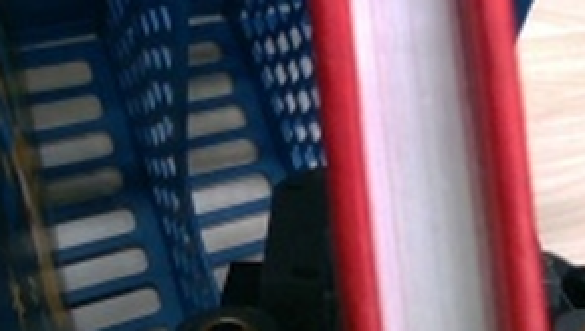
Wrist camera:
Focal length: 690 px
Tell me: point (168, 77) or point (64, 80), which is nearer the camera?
Point (168, 77).

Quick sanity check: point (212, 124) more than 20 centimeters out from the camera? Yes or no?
Yes.

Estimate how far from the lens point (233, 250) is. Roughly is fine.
Roughly 39 centimeters.

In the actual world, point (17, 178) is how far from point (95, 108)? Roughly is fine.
Roughly 18 centimeters.

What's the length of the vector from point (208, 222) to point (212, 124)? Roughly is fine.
Roughly 6 centimeters.

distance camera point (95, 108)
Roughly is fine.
Roughly 41 centimeters.

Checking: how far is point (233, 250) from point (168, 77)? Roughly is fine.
Roughly 14 centimeters.

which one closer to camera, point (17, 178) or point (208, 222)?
Point (17, 178).

